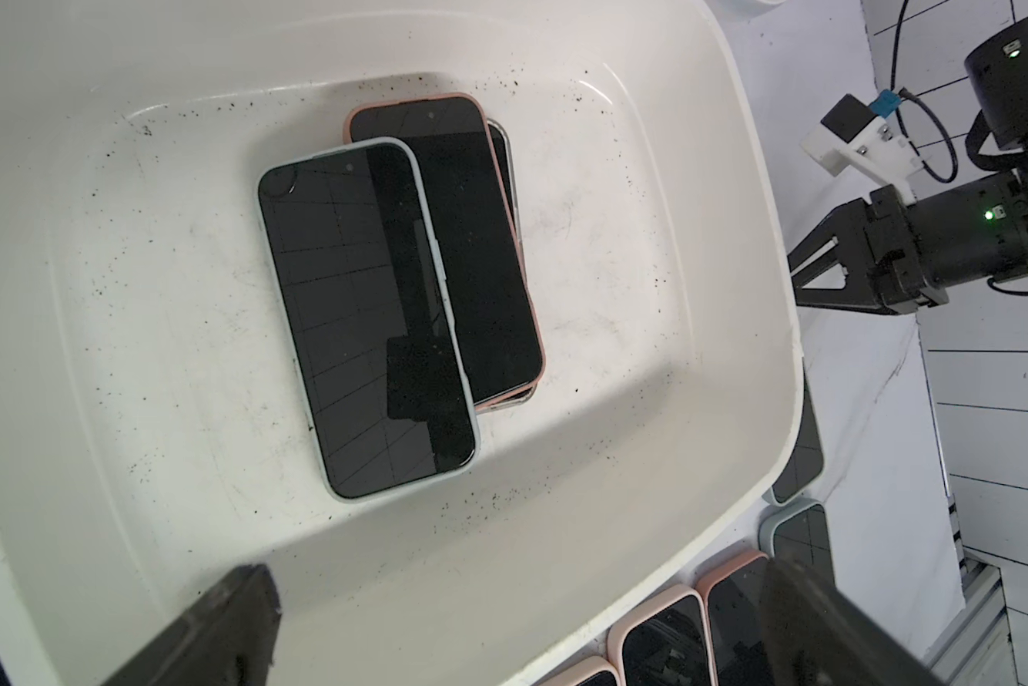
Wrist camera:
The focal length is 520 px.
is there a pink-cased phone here Yes.
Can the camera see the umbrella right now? No.
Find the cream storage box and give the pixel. [58, 226]
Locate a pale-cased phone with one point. [366, 316]
